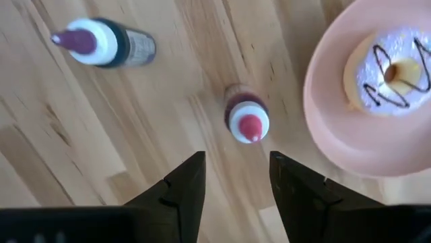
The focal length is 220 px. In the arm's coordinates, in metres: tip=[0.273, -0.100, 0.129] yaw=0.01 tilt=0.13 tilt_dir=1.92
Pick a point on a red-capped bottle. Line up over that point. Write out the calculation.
Red-capped bottle: at (247, 121)
Spot straight below the gripper: (237, 136)
Error right in the picture: about 0.006 m
Error up in the picture: about 0.010 m
Picture right, in the arm's axes = (cos(yaw), sin(yaw)) = (cos(0.01), sin(0.01)) = (1.000, 0.010)
Picture up, in the arm's axes = (-sin(yaw), cos(yaw)) = (-0.010, 1.000)
Move = error right * picture right + error up * picture up = 0.006 * (1.000, 0.010) + 0.010 * (-0.010, 1.000) = (0.006, 0.010) m
New position = tip + move = (0.273, -0.100) + (0.006, 0.010) = (0.279, -0.090) m
Length of the move = sqrt(0.006^2 + 0.010^2) = 0.012 m
Lined up before moving (within 0.02 m)? 0.012 < 0.02, so yes
